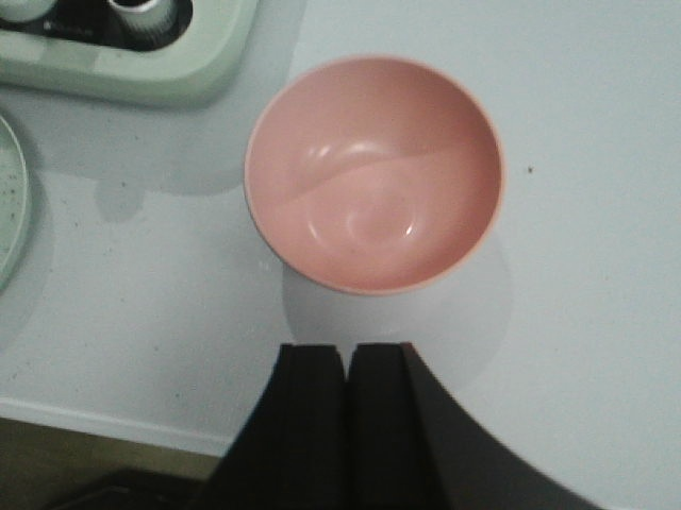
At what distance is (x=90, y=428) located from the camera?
287mm

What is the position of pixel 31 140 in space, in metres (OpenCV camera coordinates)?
(-0.201, -0.067, 0.347)

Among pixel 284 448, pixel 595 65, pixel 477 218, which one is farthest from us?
pixel 595 65

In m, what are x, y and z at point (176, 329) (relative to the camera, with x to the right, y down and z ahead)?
(-0.093, 0.051, 0.305)

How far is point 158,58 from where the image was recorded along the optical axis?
0.970 ft

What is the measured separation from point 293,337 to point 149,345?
0.270 feet

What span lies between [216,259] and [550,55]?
0.263 meters

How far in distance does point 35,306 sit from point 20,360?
31 mm

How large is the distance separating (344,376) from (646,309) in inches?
10.53

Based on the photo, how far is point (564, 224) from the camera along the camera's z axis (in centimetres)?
32.1

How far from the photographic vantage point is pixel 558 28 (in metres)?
0.369

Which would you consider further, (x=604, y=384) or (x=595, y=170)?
(x=595, y=170)

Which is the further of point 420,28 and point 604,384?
point 420,28

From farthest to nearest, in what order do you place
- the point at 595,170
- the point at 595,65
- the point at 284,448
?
1. the point at 595,65
2. the point at 595,170
3. the point at 284,448

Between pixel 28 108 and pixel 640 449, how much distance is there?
424mm

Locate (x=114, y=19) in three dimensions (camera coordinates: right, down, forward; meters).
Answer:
(-0.127, -0.128, 0.302)

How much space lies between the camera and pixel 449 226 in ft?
0.983

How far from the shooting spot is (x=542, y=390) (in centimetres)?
28.9

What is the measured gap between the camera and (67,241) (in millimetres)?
324

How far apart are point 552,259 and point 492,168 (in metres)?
0.075

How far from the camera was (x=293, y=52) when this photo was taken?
0.367 metres

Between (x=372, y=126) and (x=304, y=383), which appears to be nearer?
(x=304, y=383)

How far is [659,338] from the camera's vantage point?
29.7 cm
